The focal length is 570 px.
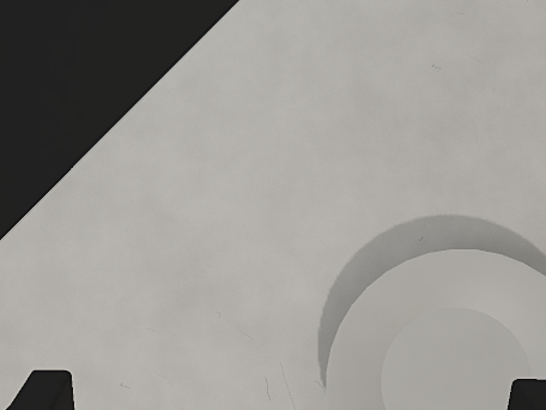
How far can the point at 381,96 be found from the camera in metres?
0.374

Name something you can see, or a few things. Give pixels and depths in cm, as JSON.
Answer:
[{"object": "plate", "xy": [454, 380], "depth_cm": 35.7}]

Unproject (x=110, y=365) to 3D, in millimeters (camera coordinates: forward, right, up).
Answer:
(350, -102, -100)

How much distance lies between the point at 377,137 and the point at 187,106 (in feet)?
0.405

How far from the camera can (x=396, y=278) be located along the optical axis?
13.71 inches

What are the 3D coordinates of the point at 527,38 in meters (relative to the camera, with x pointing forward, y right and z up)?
(0.382, 0.163, 0.106)

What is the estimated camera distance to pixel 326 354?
35.8 centimetres

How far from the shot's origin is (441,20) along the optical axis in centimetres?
38.0

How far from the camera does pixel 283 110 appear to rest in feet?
1.214

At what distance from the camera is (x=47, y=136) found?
3.809 feet

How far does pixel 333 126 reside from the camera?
0.371 metres

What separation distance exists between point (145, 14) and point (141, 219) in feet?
3.101

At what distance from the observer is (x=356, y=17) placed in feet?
1.239

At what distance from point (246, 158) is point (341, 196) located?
6.5 centimetres
